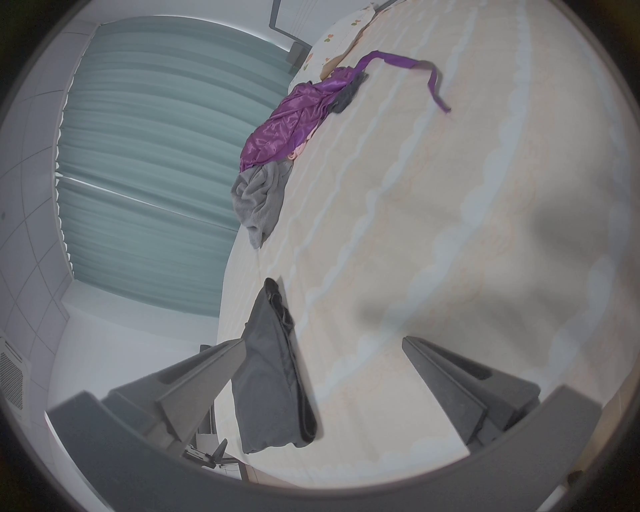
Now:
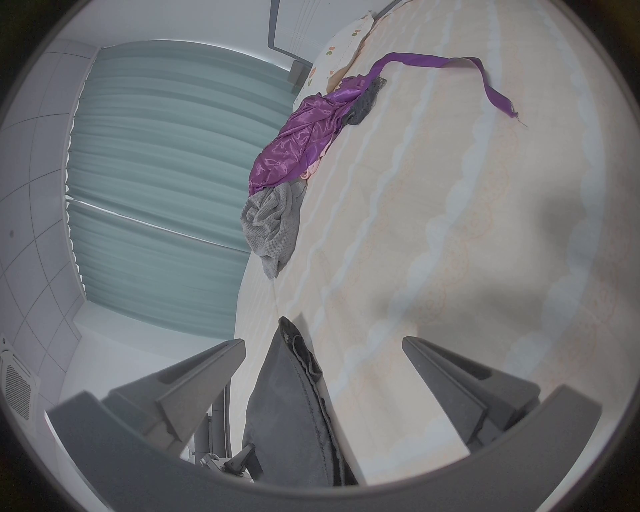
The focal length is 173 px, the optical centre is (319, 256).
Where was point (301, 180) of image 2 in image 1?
[288, 160]
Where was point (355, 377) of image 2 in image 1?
[312, 314]
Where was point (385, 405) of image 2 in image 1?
[331, 332]
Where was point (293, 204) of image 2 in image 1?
[279, 181]
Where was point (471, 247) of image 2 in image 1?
[393, 208]
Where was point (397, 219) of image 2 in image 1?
[350, 191]
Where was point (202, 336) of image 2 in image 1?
[189, 313]
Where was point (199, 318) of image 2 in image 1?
[187, 294]
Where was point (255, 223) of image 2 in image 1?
[244, 197]
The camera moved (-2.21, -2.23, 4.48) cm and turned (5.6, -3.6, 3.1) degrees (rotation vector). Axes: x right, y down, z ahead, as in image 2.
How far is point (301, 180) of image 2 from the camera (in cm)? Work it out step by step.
Same point in image 1: (288, 160)
Lens distortion: too large to triangulate
Depth by eye ≈ 39.1 cm
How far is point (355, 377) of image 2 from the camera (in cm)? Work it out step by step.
Same point in image 1: (312, 314)
Lens distortion: too large to triangulate
Depth by eye ≈ 12.2 cm
